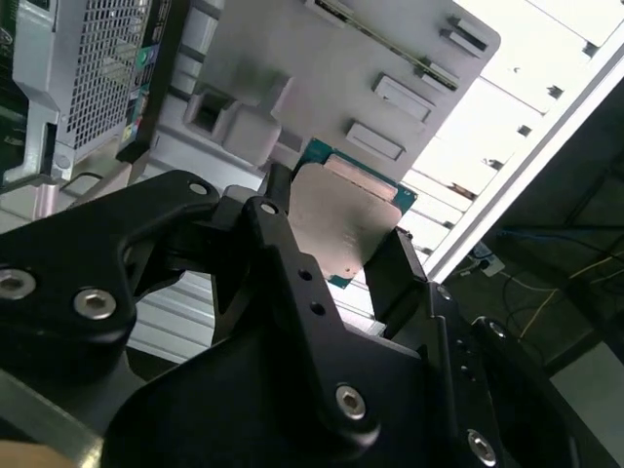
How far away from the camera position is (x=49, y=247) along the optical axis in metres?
0.068

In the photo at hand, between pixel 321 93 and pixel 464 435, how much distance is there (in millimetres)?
325

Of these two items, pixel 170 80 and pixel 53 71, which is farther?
pixel 170 80

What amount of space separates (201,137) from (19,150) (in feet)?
0.501

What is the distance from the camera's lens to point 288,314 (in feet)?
0.252

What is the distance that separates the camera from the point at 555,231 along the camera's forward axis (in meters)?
1.279

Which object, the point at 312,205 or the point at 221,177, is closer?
the point at 312,205

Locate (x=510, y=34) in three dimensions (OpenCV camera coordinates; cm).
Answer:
(17.0, -16.7, 32.5)

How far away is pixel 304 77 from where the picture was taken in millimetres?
343

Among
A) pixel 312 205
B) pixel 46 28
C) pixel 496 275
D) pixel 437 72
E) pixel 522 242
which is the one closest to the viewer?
pixel 312 205

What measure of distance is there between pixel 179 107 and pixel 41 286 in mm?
343

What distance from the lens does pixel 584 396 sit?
1.588 meters

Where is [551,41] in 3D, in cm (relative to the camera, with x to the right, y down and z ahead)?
(20.6, -16.2, 32.7)

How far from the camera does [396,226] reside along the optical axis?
0.151m

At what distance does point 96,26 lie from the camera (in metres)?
0.219

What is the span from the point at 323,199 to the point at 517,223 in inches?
52.95

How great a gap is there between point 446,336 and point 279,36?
306 millimetres

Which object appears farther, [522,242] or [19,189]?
[522,242]

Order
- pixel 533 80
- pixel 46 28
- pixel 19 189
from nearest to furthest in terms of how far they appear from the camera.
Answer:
pixel 46 28
pixel 19 189
pixel 533 80

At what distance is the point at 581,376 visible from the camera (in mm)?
1621

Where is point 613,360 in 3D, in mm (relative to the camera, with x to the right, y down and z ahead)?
(1206, 514, 1519)

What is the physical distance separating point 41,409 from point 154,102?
0.342 meters

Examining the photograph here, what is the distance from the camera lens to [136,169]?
361 mm
